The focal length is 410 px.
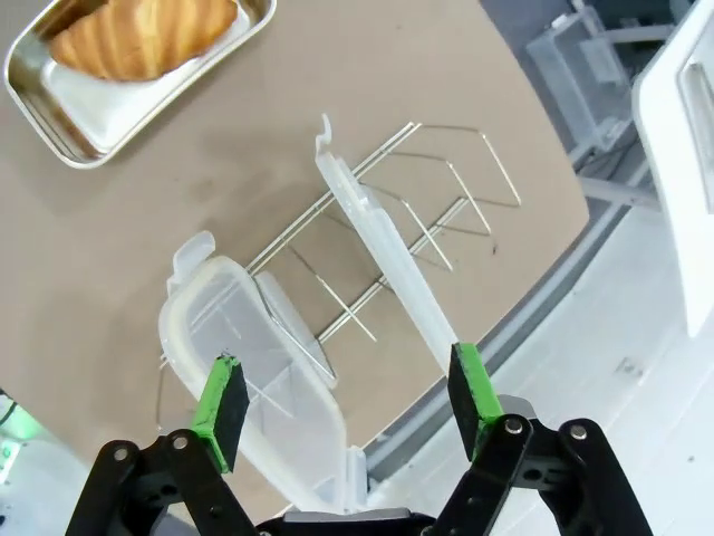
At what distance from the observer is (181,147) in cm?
28.9

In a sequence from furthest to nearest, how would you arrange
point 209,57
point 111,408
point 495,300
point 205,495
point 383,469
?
point 383,469
point 495,300
point 111,408
point 209,57
point 205,495

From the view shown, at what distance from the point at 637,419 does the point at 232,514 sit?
1498mm

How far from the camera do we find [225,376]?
0.402 feet

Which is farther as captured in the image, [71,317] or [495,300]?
[495,300]

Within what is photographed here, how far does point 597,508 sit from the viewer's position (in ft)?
0.22

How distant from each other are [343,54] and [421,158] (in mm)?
114

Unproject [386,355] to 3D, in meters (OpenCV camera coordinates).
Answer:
(0.024, 0.077, 0.382)

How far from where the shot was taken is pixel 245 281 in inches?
12.20

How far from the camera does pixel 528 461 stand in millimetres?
89

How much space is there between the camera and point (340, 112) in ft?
1.05

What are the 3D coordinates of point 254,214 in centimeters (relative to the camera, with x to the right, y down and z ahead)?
(-8.7, -4.9, 31.9)

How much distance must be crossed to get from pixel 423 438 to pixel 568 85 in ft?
5.36

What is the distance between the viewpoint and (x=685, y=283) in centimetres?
61.8

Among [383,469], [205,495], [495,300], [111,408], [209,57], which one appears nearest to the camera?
[205,495]

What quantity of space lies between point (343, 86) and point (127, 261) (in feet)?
0.76

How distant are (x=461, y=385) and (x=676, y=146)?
65.2cm

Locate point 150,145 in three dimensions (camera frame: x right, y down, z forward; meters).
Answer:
(-0.168, -0.102, 0.281)

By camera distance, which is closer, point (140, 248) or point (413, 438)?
point (140, 248)

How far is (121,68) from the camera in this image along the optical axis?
0.24 meters

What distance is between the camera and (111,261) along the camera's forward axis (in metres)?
0.29

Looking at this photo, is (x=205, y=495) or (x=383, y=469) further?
(x=383, y=469)

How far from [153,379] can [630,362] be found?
5.129 ft
